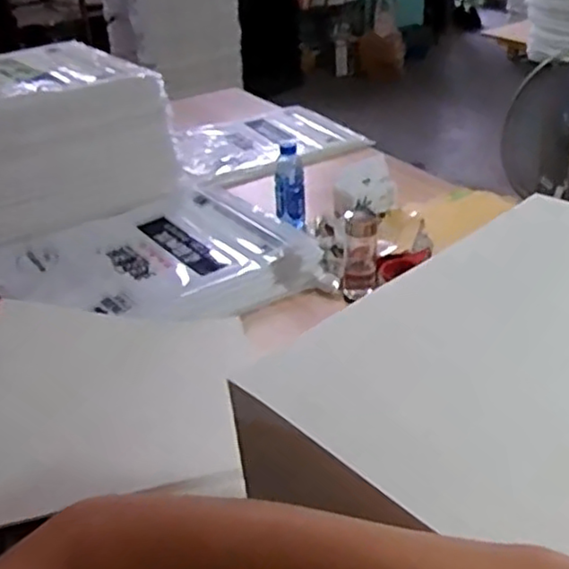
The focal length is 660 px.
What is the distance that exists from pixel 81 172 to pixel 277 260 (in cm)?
50.1

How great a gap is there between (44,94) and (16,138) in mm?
110

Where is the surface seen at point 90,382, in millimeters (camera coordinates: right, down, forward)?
(-345, 176, 1233)

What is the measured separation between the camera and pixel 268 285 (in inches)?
54.64

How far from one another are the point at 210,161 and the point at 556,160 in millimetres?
945

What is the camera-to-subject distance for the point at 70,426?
1249 millimetres

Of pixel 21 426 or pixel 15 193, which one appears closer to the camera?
pixel 21 426

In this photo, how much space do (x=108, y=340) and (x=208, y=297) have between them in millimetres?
218

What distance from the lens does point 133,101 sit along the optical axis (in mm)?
1547

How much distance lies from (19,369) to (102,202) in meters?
0.61

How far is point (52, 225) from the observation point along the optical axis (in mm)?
1589

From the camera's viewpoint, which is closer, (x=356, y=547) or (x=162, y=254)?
(x=356, y=547)

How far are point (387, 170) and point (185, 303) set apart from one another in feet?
2.17

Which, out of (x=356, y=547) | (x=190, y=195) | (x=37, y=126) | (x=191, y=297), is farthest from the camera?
(x=190, y=195)

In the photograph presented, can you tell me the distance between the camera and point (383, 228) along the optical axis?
5.316ft

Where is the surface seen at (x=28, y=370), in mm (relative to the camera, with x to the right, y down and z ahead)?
(-417, 142, 1139)

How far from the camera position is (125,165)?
1.61 meters

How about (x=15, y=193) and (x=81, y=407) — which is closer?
(x=81, y=407)

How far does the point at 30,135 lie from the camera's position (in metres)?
1.47

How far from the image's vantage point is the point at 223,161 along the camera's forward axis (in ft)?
6.33

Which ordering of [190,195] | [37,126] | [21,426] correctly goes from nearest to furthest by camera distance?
[21,426], [37,126], [190,195]

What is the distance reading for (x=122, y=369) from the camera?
125.7 cm

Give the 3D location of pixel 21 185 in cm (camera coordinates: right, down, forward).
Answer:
(-56.5, -21.3, 151.5)
